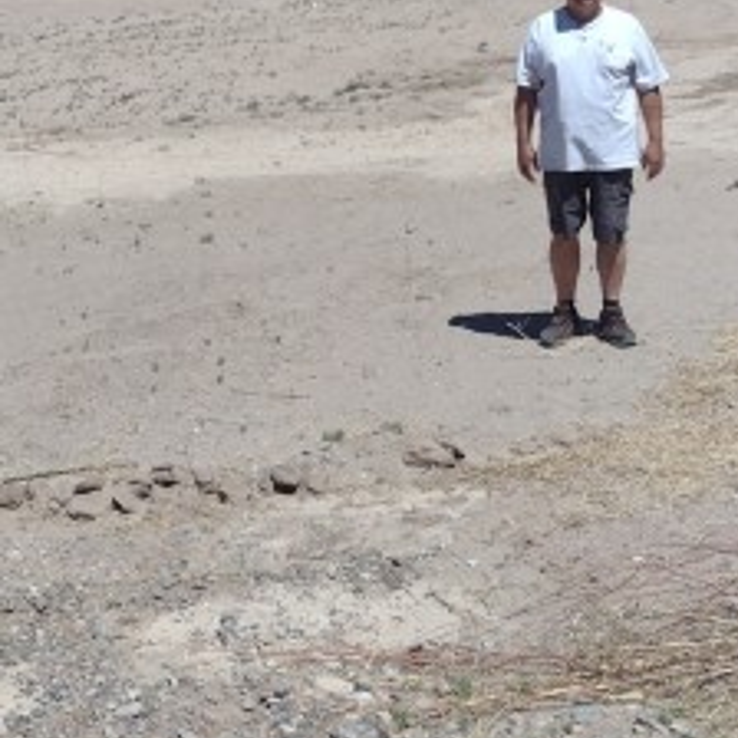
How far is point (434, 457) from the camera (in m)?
6.859
